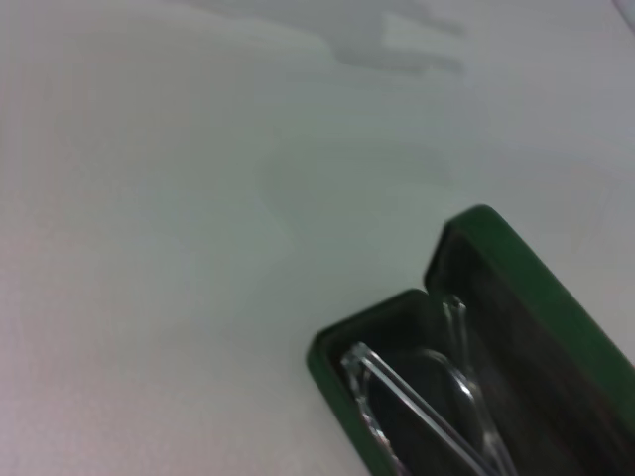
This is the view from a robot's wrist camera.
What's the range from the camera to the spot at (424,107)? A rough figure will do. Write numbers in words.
three hundred eighty-six millimetres

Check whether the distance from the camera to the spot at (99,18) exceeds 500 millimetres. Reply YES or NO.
NO

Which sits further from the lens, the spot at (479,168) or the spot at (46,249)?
the spot at (479,168)

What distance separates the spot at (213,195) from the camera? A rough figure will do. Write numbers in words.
two hundred ninety-eight millimetres

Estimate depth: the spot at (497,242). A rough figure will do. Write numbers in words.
two hundred nineteen millimetres

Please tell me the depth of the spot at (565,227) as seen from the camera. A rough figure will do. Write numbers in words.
three hundred fifty-seven millimetres

